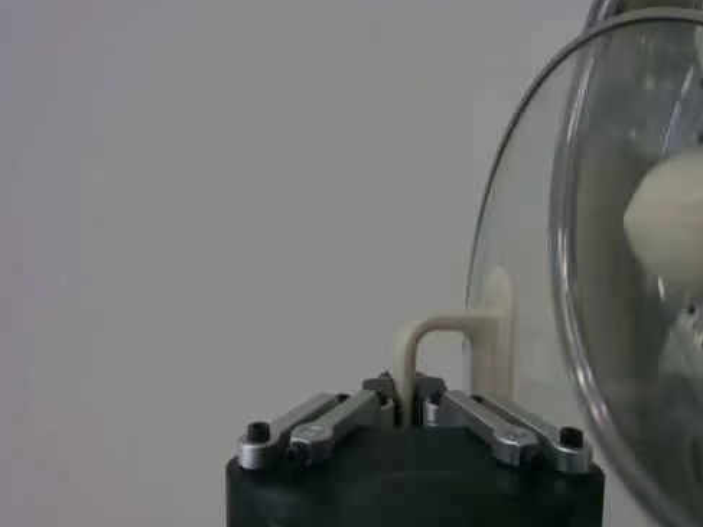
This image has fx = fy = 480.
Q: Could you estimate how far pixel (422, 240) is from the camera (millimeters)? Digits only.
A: 531
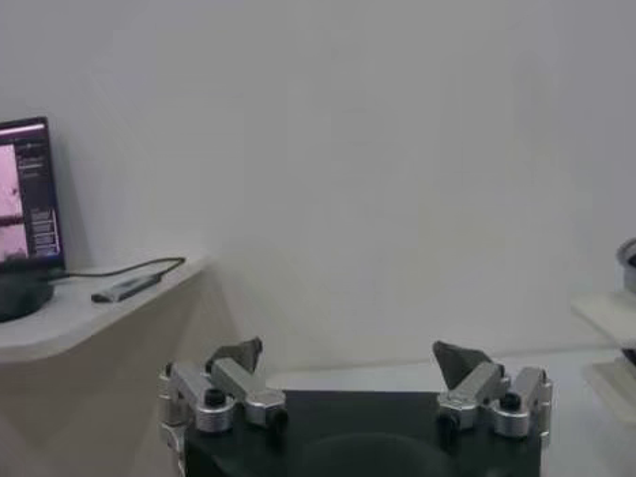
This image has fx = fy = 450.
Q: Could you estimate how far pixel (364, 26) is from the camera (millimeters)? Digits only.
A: 637
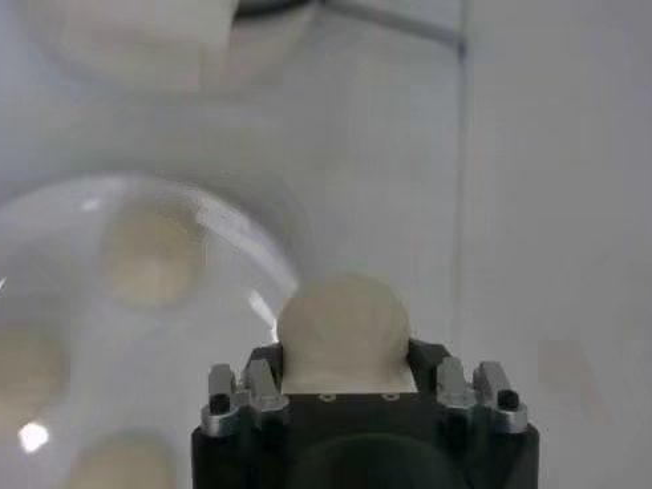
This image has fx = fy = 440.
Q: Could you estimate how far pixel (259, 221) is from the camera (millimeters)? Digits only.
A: 422
